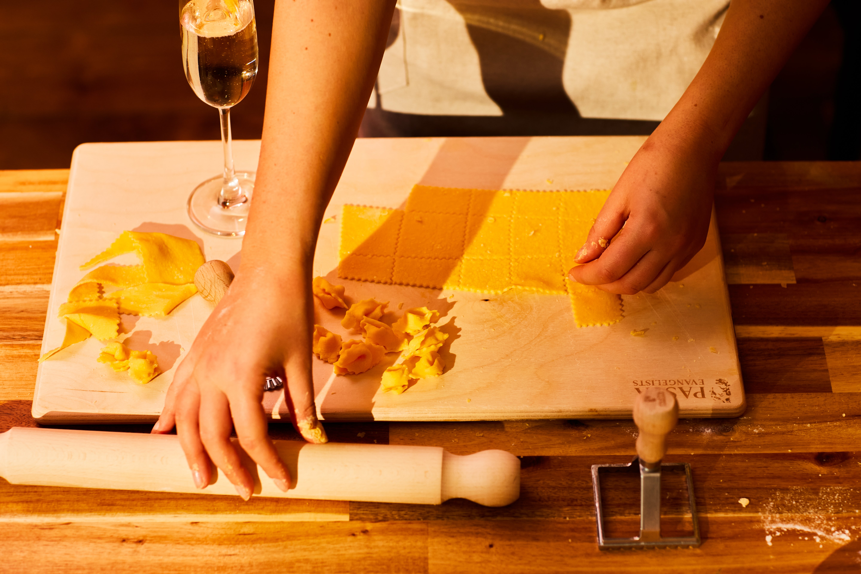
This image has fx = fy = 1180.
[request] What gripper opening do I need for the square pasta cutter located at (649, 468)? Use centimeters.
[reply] about 7.2 centimeters
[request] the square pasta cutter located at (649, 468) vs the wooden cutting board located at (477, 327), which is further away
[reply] the wooden cutting board
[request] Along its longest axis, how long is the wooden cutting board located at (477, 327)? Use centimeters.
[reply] about 57.1 centimeters
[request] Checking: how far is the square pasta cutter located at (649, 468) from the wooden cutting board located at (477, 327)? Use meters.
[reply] about 0.210 meters
